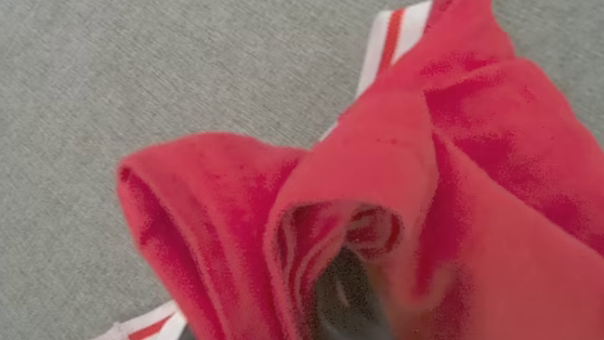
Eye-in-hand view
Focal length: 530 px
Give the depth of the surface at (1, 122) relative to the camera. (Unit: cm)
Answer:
approximately 22.0 centimeters
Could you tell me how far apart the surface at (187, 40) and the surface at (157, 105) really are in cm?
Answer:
approximately 2.7 centimeters
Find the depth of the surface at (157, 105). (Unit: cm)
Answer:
approximately 19.8 centimeters
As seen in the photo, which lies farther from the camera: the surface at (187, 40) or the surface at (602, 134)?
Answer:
the surface at (187, 40)
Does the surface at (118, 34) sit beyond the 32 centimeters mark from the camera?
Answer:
nope
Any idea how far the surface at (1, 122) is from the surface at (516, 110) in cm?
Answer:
approximately 20.0 centimeters
